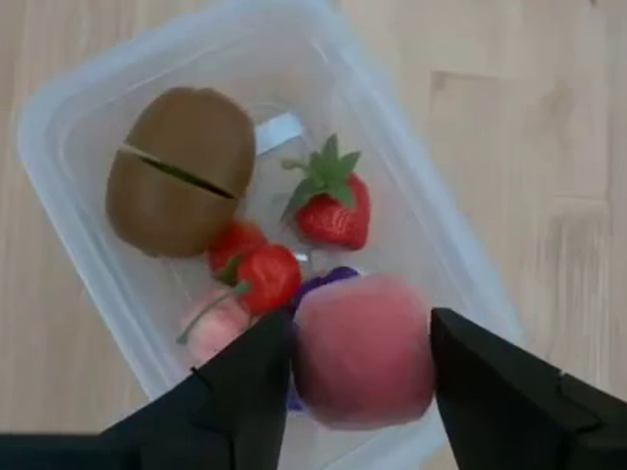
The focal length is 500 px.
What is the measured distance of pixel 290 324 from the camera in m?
0.099

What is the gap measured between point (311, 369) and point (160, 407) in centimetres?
3.5

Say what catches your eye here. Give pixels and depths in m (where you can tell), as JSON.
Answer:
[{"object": "pink round fruit", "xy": [364, 349], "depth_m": 0.090}, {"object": "brown round fruit", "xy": [181, 173], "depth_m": 0.172}, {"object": "clear tupperware", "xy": [79, 111]}, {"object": "strawberry", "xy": [333, 216], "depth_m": 0.197}]

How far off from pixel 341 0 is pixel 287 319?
19.1cm

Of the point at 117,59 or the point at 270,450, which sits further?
the point at 117,59

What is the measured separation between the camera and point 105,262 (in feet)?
0.542

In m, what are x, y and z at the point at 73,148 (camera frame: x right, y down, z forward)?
(-0.086, -0.031, 0.177)

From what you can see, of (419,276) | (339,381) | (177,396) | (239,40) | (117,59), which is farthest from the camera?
(419,276)

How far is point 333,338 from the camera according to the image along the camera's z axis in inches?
3.61

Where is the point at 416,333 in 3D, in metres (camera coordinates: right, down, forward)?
(0.019, 0.019, 0.094)

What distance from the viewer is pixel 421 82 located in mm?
240

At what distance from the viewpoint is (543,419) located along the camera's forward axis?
6.1 centimetres

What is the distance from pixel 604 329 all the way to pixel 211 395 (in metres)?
0.234

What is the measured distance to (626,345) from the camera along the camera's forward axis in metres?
0.241

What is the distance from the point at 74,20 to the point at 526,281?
238mm

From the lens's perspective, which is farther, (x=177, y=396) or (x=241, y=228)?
(x=241, y=228)

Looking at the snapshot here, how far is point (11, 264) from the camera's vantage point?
20.5cm

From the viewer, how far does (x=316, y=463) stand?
0.704ft
